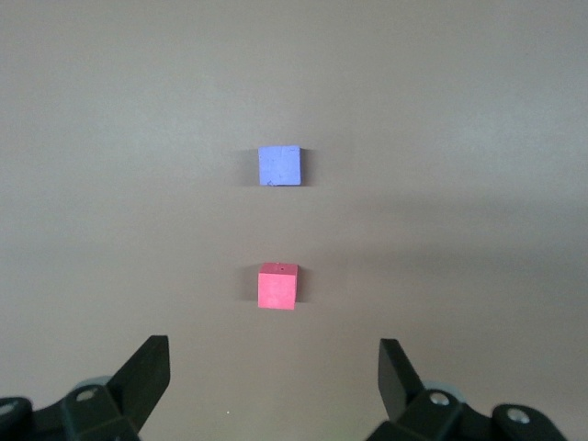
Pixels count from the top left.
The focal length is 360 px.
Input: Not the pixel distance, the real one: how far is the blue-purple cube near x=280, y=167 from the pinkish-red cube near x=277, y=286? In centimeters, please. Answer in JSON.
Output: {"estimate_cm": 18.8}
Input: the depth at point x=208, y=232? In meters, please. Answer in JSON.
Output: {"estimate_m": 0.623}
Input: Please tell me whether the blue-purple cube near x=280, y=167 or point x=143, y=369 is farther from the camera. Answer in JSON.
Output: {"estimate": "blue-purple cube near x=280, y=167"}
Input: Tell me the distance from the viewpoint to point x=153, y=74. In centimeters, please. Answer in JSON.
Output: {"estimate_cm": 58.1}
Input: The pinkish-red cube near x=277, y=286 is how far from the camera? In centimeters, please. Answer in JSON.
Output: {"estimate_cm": 57.4}
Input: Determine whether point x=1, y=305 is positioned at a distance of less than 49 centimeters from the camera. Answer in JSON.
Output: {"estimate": false}
